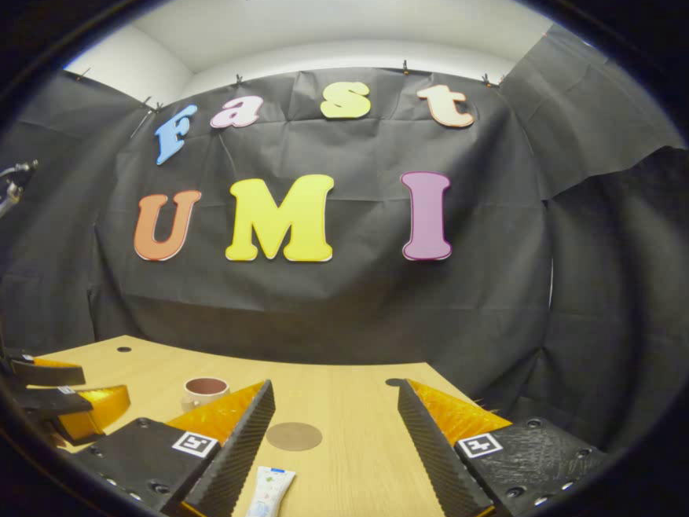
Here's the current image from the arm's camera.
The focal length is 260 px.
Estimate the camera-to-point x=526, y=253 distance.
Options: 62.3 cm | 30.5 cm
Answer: 62.3 cm
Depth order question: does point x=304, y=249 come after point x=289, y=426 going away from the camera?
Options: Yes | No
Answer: Yes
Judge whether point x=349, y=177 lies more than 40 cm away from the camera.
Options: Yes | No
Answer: Yes
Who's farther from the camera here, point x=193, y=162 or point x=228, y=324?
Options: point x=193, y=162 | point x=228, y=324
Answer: point x=193, y=162
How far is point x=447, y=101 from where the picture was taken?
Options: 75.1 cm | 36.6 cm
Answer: 75.1 cm
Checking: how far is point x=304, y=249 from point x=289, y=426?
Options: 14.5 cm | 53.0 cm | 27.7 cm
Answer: 53.0 cm
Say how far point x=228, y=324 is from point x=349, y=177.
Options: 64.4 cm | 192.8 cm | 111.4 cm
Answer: 64.4 cm
